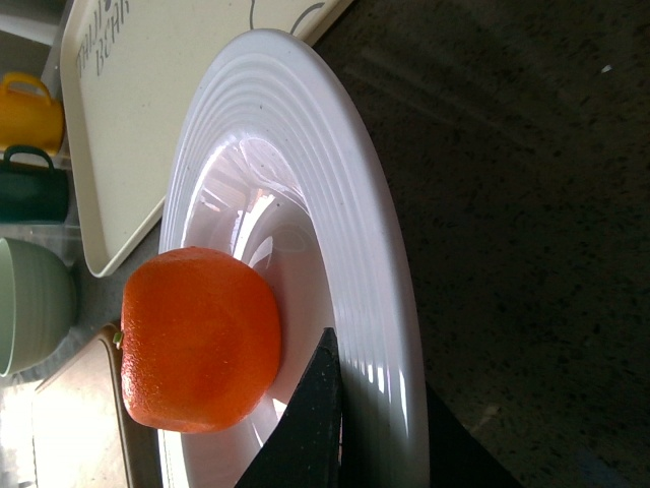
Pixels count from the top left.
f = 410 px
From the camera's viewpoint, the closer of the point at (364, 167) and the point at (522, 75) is the point at (364, 167).
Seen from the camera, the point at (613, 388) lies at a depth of 10.5cm.
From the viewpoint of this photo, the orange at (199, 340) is 14.1cm away.
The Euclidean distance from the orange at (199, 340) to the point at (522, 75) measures 13.4cm.
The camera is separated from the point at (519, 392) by 12.0cm.
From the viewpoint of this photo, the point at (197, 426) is 14.4cm away.
